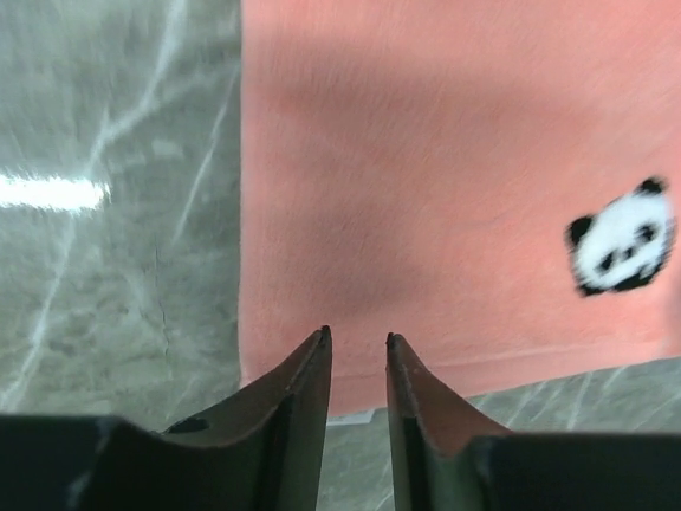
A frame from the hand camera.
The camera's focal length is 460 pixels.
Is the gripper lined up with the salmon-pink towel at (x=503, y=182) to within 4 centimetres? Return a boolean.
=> false
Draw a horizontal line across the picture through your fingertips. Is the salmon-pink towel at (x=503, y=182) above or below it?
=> above
